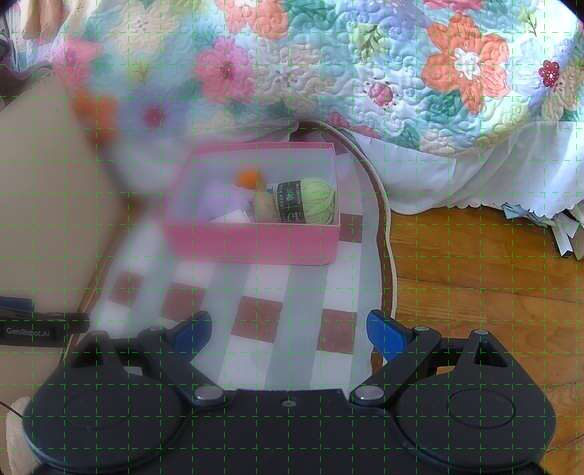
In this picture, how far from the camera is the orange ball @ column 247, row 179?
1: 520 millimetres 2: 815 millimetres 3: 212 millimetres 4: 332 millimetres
1
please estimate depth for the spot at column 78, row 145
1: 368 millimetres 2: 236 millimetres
1
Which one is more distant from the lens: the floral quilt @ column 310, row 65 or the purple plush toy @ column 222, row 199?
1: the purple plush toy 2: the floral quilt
1
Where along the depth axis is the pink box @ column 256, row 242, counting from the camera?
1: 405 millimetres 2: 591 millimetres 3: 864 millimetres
1
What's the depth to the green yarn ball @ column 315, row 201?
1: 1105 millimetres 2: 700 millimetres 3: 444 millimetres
3
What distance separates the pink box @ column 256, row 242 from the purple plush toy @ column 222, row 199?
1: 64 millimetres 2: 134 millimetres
2
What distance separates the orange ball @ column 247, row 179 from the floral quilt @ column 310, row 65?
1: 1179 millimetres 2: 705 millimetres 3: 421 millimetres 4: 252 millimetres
4
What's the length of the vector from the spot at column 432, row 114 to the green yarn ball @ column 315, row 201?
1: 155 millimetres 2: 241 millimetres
2
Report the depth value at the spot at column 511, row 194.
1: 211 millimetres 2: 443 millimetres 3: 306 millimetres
2
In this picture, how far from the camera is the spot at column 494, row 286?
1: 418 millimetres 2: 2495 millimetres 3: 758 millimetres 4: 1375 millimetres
1
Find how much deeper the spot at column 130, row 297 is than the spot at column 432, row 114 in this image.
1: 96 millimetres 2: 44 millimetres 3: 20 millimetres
1
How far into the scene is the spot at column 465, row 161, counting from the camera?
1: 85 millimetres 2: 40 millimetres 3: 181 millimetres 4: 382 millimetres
4
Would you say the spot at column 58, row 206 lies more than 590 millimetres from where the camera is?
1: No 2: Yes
1
